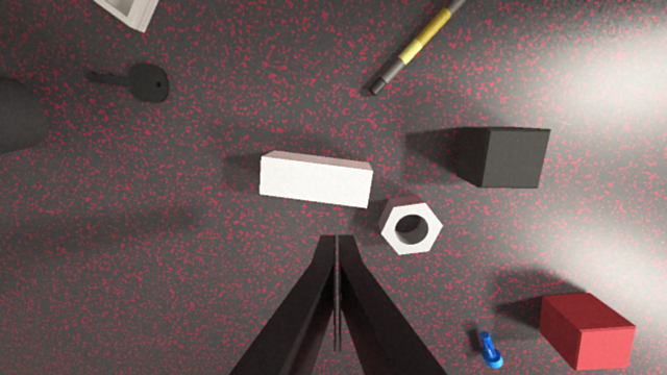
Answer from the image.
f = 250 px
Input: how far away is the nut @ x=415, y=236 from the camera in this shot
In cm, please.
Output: 19.8cm
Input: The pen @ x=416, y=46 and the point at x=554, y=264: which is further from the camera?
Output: The point at x=554, y=264
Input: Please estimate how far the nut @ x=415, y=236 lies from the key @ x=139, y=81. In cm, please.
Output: 23.5cm
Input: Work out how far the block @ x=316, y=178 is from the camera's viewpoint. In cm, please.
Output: 16.8cm
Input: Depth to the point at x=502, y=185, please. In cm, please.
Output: 15.8cm
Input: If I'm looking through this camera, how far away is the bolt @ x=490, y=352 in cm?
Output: 22.4cm
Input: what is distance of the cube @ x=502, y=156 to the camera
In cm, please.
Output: 15.3cm
